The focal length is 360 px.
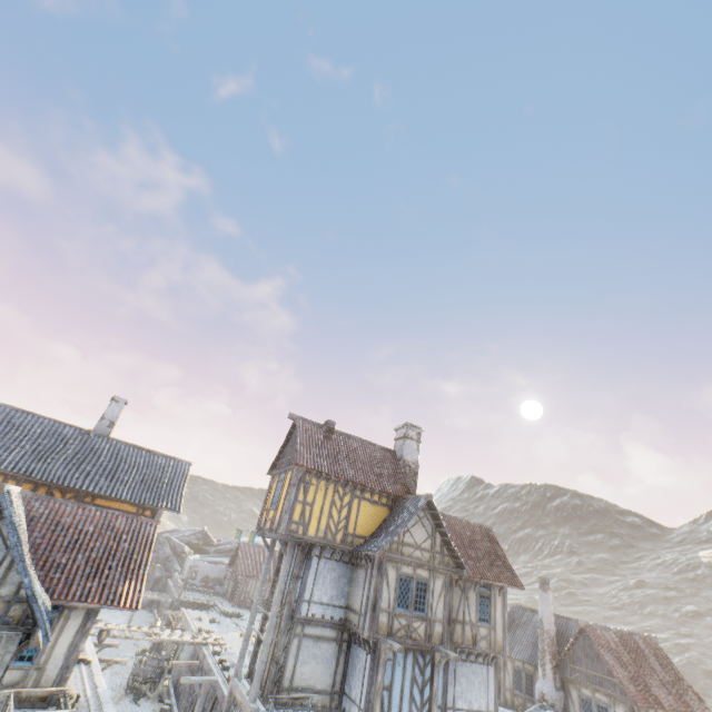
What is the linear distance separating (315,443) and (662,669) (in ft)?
84.3

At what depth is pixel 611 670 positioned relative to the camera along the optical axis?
19.7 meters

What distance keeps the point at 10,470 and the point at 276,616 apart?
1388 centimetres

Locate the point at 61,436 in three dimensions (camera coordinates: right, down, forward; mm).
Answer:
(-15963, 4375, 19312)

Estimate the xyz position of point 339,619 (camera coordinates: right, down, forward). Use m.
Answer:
(-0.74, 12.06, 16.31)

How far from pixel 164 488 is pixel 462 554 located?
1733cm

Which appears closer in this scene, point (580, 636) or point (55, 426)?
point (55, 426)

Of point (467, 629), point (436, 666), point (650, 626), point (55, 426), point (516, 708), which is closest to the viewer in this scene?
point (436, 666)

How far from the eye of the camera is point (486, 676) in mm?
17547

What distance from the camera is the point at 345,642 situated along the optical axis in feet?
52.9

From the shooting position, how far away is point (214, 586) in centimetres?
4316

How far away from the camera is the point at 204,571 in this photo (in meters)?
43.9

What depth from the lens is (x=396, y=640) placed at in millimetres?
14836

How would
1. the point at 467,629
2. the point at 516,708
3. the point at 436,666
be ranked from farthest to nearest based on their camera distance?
the point at 516,708
the point at 467,629
the point at 436,666

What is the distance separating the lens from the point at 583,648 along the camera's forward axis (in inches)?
842

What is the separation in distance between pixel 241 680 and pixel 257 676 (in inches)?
112

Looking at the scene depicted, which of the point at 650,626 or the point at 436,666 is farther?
the point at 650,626

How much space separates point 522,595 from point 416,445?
7293cm

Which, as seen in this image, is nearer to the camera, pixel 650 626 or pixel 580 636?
pixel 580 636

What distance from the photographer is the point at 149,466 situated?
2131cm

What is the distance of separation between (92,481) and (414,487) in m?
17.5

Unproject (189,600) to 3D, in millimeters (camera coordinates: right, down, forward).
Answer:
(-17038, 25015, 36469)

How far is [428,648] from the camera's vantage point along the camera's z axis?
50.2ft
